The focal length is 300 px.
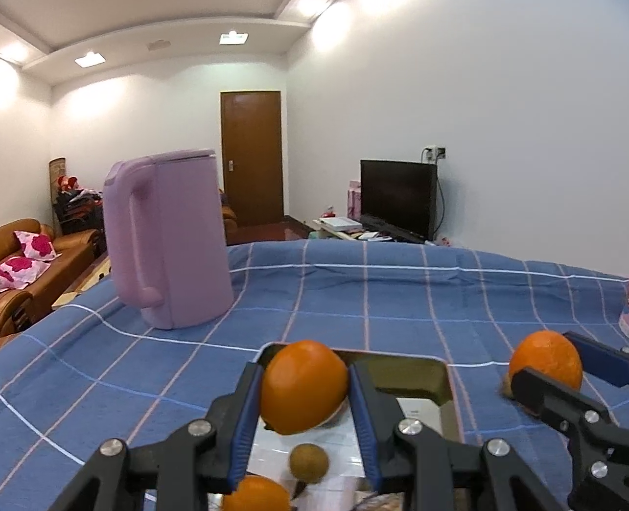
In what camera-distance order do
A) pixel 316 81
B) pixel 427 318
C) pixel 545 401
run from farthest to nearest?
pixel 316 81
pixel 427 318
pixel 545 401

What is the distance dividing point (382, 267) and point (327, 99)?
293.2 cm

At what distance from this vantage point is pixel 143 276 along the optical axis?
31.0cm

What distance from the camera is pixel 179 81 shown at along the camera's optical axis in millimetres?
3386

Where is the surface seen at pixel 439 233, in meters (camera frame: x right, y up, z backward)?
(0.753, 0.150, -1.696)

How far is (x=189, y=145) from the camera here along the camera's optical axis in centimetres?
368.9

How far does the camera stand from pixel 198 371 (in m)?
0.25

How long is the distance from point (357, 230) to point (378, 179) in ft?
1.30

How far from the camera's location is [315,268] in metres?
0.43

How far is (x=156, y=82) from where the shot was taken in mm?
3257

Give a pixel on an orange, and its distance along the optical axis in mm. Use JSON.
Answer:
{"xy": [304, 394], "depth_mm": 99}

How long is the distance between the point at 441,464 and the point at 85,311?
0.42 meters

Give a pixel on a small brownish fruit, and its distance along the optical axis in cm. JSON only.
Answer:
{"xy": [309, 461], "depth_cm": 14.7}

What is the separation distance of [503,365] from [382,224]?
1.81 m

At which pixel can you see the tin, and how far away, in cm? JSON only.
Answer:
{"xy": [443, 391], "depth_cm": 19.5}

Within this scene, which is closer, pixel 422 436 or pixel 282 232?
pixel 422 436

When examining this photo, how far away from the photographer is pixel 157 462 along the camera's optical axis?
0.189 feet

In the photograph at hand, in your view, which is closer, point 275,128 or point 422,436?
point 422,436

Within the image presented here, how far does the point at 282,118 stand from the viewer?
13.503 ft

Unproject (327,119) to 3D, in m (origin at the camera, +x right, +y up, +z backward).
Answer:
(0.145, 1.439, -2.916)
